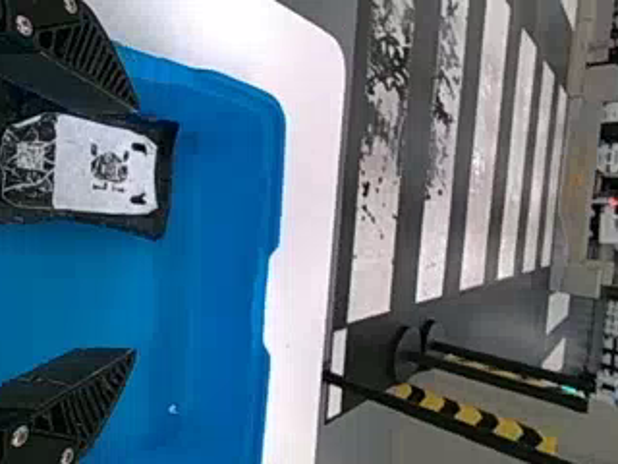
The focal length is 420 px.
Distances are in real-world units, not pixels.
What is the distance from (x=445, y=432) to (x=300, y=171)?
2.241 metres

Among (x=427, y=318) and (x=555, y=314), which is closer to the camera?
(x=427, y=318)

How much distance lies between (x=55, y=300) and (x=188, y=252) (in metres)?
0.107

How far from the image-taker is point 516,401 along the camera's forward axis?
232.6cm

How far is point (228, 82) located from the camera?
28.4 centimetres

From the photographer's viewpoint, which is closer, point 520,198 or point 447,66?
point 447,66

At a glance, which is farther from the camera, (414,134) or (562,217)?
(562,217)

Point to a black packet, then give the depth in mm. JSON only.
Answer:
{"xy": [85, 178], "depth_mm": 245}

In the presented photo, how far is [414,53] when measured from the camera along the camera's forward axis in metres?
2.218

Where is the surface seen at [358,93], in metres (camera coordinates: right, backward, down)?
(0.215, -1.861, -0.613)

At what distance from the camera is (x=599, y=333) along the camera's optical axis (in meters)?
10.209

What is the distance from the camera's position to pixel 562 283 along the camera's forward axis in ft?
20.158

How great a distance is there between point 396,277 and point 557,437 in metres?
1.041

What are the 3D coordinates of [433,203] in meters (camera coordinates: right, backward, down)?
(0.759, -2.605, -0.172)

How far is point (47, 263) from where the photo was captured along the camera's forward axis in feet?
0.875

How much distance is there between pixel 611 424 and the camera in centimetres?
216.9

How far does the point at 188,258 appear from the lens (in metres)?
0.349

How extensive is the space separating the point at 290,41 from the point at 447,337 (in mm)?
2938
